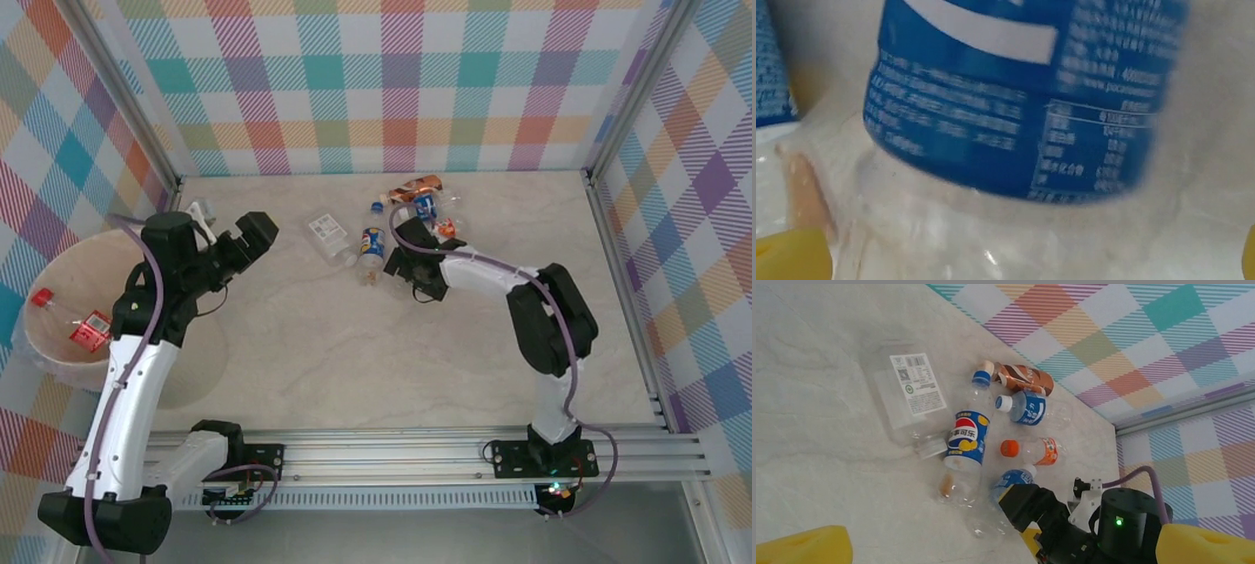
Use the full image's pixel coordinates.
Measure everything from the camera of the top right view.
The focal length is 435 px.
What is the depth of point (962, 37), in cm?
7.0
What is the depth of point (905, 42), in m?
0.074
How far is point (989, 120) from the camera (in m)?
0.071
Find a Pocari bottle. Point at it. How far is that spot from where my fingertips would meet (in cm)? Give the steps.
Where the fingertips would meet: pixel (1034, 248), depth ≈ 9.3 cm
Pocari bottle: pixel (1023, 55), depth ≈ 6.9 cm
Ahead = object depth - fingertip depth = 6.9 - 9.3 = -2.4 cm
Right of the fingertips ≈ -0.2 cm
Down from the fingertips ≈ -4.0 cm
Distance = √(ahead² + right² + down²) = √((-2.4)² + (-0.2)² + (-4.0)²) = 4.7 cm
